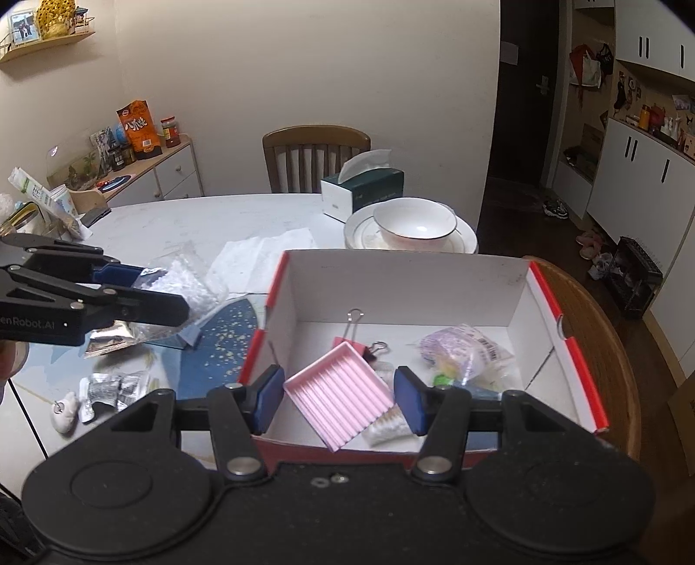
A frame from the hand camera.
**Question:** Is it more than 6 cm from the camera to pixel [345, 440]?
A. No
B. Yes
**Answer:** B

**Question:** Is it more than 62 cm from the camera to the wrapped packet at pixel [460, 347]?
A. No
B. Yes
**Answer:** A

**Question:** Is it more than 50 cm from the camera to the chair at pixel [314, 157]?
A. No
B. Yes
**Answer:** B

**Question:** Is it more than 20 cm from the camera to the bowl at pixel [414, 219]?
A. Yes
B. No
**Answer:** A

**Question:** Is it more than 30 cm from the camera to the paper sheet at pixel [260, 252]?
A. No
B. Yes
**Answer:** B

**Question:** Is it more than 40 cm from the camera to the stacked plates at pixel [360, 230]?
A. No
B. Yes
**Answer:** B

